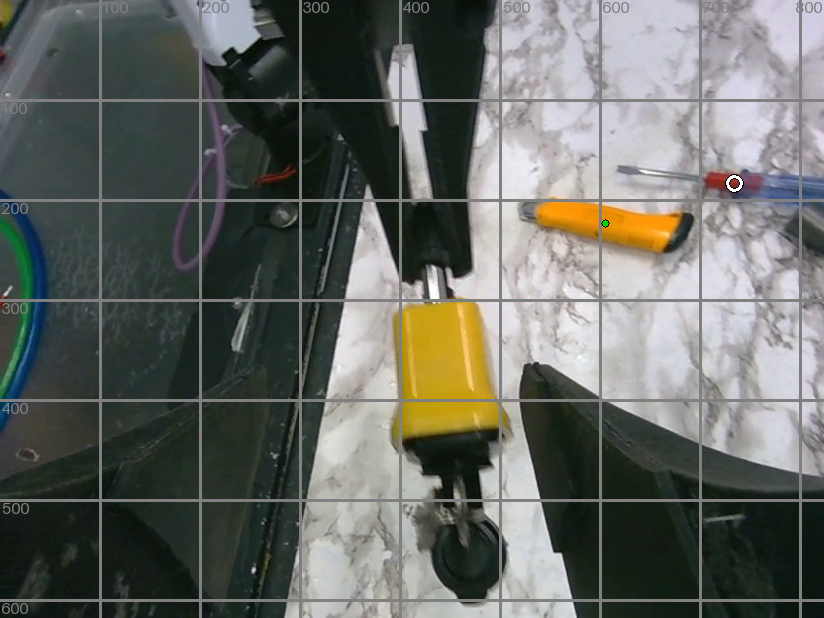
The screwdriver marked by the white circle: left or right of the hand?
Right
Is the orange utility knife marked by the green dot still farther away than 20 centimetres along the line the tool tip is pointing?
Yes
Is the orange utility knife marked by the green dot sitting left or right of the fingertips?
Right
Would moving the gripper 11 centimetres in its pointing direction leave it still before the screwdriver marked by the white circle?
Yes
